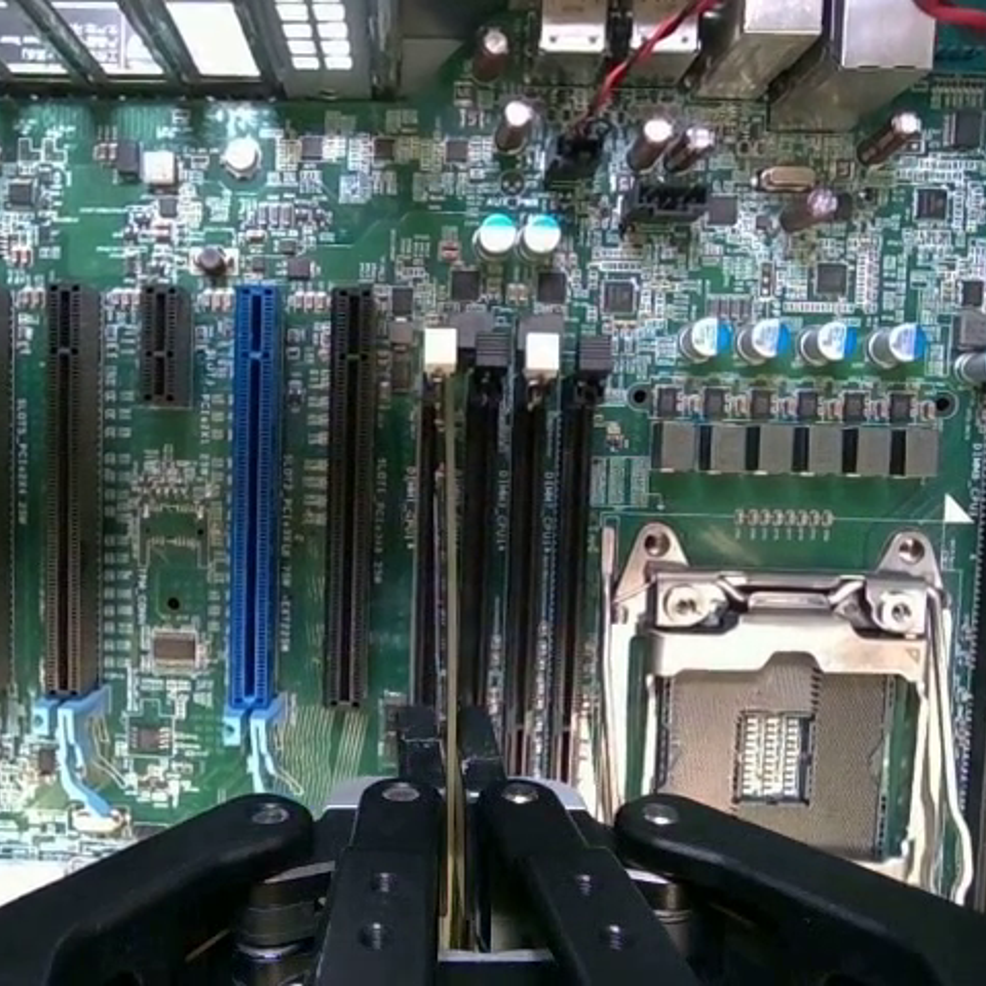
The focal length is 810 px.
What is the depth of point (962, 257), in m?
0.174
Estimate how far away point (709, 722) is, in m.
0.178
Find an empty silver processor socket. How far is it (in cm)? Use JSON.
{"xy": [781, 719], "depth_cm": 17.8}
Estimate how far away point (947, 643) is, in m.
0.176
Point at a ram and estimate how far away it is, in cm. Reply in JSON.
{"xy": [446, 578], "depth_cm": 17.7}
